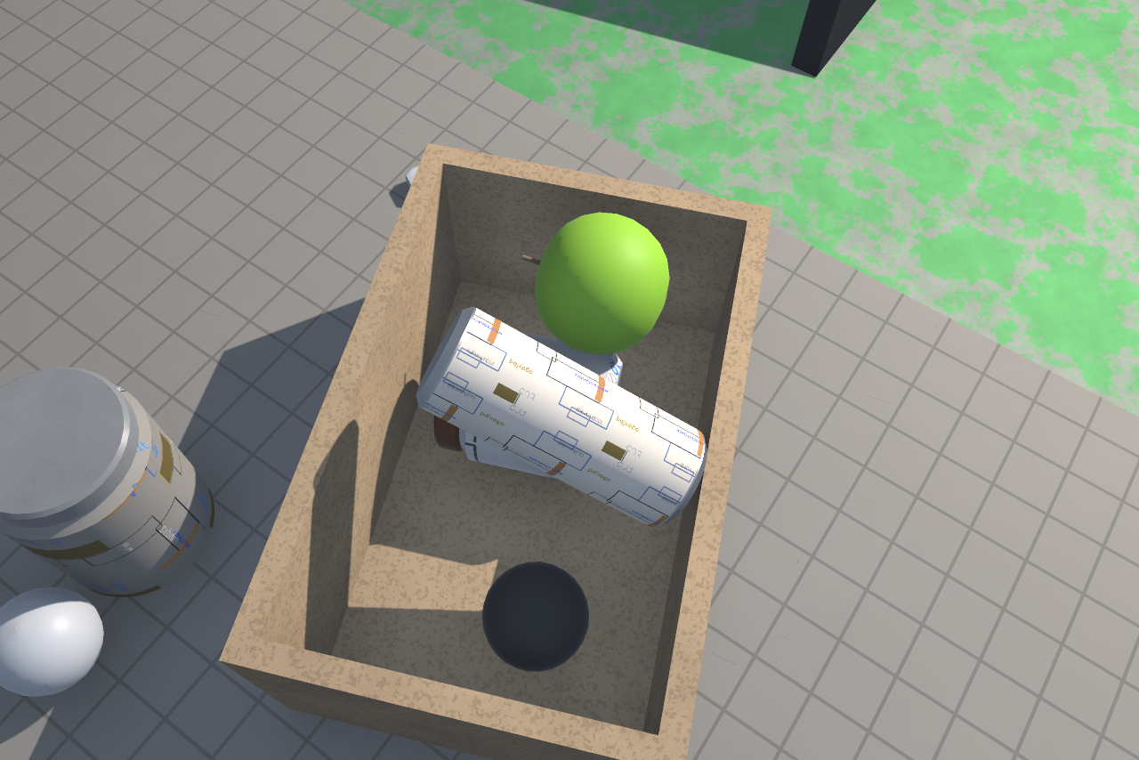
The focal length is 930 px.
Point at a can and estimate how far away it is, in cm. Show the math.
Pixel: (562, 418)
Edges: (437, 351), (694, 491)
Apparent size = √((694 - 437)² + (491 - 351)²) = 293 px
Real size ≈ 13.4 cm
Distance from the camera = focal length × real size / apparent size = 930 × 13.4 / 293 = 42.5 cm
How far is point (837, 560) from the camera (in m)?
0.543
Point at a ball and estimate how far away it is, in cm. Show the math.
Pixel: (535, 616)
Edges: (535, 561), (535, 671)
Apparent size = 671 - 561 = 110 px
Real size ≈ 5.5 cm
Distance from the camera = focal length × real size / apparent size = 930 × 5.5 / 110 = 46.5 cm
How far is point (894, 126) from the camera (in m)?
1.608
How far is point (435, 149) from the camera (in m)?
0.532
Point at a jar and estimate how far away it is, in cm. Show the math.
Pixel: (97, 484)
Edges: (43, 559), (142, 406)
Apparent size = √((142 - 43)² + (559 - 406)²) = 182 px
Real size ≈ 8.6 cm
Distance from the camera = focal length × real size / apparent size = 930 × 8.6 / 182 = 43.9 cm
